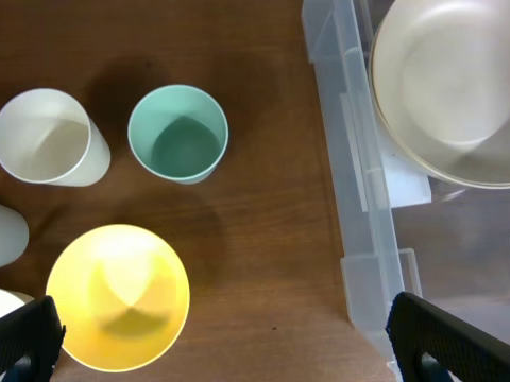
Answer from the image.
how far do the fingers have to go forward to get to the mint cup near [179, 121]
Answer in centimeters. approx. 26.0 cm
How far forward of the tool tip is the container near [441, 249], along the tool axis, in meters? approx. 0.209 m
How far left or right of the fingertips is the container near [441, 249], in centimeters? 21.1 cm to the right
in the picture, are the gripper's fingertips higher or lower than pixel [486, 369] higher
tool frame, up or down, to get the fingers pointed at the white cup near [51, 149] down
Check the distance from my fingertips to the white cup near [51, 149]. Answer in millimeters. approx. 301 mm
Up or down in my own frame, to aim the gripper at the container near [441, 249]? down
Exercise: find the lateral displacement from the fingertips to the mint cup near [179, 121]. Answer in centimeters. 4.8 cm to the left
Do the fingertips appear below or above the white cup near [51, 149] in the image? below
